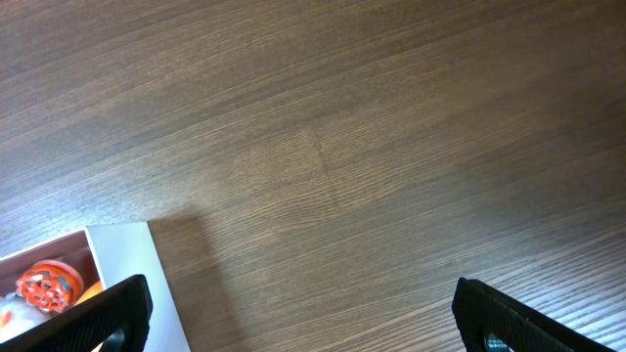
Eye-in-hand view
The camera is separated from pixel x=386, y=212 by 33.7 centimetres.
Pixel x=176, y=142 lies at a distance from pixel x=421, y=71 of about 28.4 centimetres.
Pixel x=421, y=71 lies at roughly 35.3 centimetres from the camera.
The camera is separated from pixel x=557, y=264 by 32.4 centimetres.
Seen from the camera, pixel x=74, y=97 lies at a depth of 36.5 centimetres.
